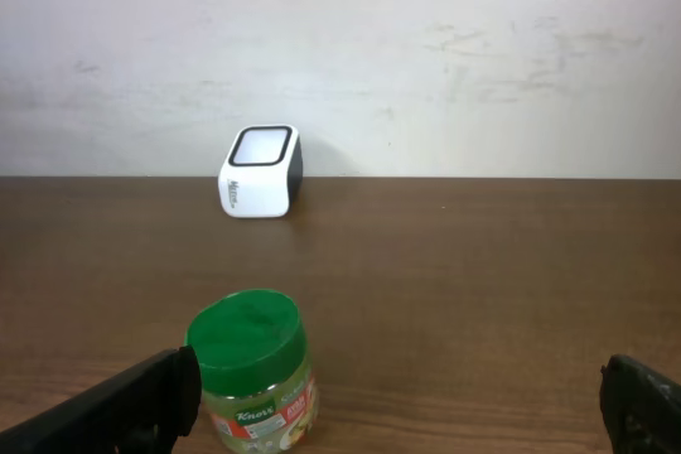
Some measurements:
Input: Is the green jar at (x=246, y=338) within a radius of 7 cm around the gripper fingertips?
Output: Nope
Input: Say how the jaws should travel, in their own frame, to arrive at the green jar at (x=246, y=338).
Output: 8.1 cm left, then 8.1 cm down, then 10.9 cm forward
